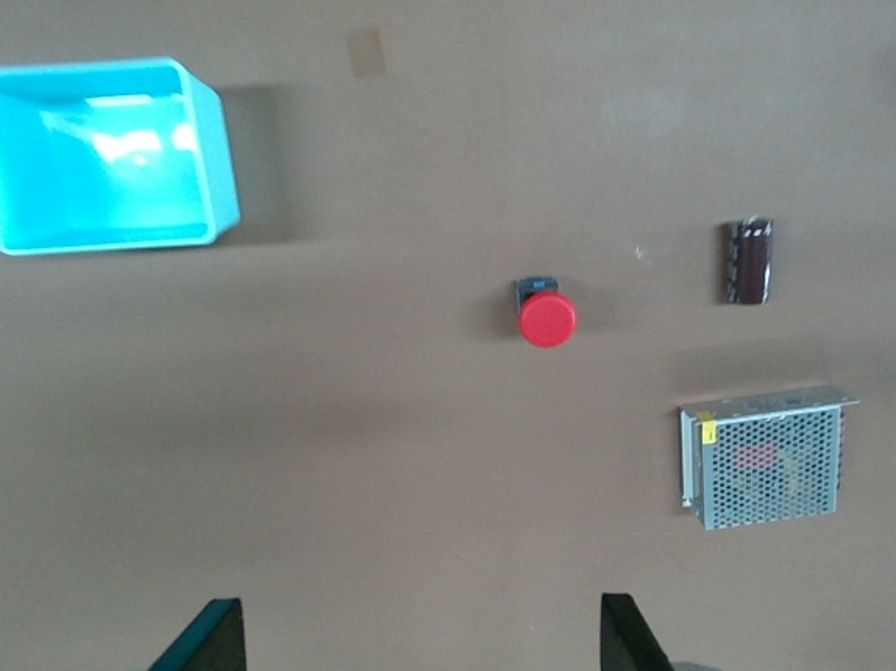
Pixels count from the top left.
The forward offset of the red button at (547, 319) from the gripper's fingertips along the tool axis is 9.9 in.
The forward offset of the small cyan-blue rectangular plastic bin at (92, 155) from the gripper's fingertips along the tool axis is 11.5 in.
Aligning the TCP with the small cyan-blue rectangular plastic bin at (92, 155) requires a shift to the left.
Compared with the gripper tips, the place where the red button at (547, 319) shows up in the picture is higher.
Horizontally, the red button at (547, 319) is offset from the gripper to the right.
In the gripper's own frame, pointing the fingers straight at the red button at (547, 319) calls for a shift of 2.6 in to the right and 3.2 in up.
